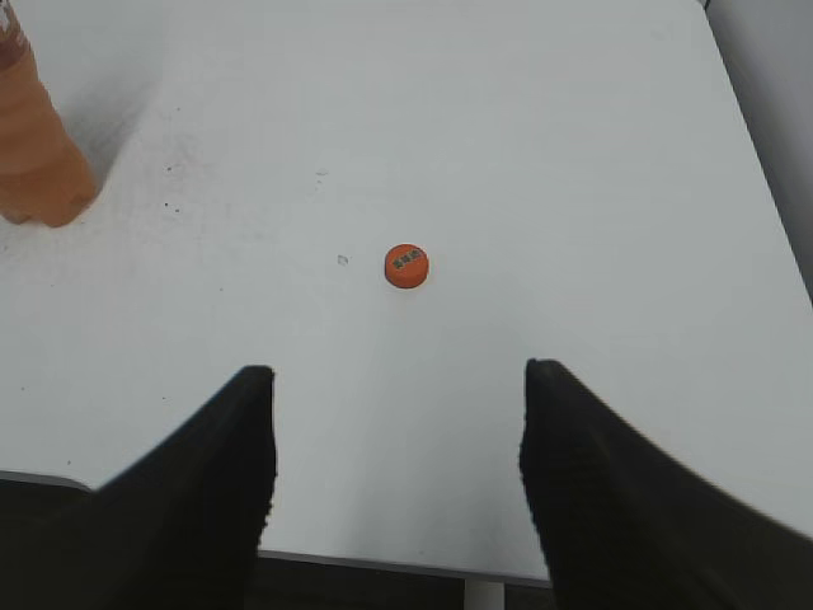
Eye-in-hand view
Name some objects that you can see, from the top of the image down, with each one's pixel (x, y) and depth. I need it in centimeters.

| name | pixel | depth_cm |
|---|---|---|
| orange bottle | [45, 178] | 39.0 |
| orange bottle cap | [407, 266] | 40.4 |

